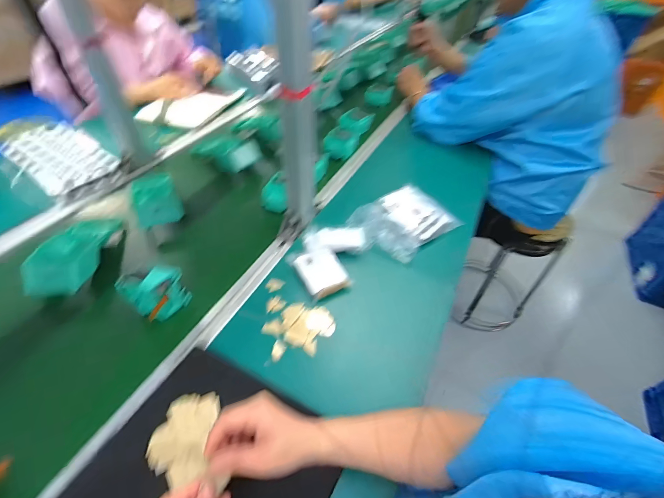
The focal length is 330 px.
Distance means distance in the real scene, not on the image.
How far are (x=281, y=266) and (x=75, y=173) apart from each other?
1.761 feet

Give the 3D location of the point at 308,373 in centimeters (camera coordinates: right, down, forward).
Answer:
(-3.3, 17.6, 46.3)

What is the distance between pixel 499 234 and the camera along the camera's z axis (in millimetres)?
1104

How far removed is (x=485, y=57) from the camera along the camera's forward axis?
82.4 centimetres

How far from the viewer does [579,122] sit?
0.78m

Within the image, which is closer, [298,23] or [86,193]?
[298,23]

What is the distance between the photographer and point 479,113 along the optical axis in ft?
2.88

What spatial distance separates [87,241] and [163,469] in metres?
0.40

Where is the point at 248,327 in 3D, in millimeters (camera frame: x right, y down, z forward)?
(-127, 120, 501)

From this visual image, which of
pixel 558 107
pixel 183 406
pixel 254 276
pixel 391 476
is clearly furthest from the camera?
pixel 558 107

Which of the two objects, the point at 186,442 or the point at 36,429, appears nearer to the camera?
the point at 186,442

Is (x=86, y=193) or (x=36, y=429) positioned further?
(x=86, y=193)

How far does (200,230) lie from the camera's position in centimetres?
66.0

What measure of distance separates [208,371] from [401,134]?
2.743ft

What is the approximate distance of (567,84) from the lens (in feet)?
2.54

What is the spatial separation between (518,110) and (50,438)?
116.6 cm

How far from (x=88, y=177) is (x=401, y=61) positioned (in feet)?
3.87

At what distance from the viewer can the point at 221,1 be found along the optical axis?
221.2cm

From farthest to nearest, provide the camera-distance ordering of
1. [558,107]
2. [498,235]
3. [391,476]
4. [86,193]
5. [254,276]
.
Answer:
[498,235] > [558,107] > [86,193] > [254,276] > [391,476]

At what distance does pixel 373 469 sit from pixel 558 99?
89.1 centimetres

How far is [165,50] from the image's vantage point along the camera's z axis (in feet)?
3.80

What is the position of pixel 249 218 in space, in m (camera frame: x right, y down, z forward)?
(-0.167, -0.061, 0.669)

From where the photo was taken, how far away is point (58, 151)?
0.80 meters
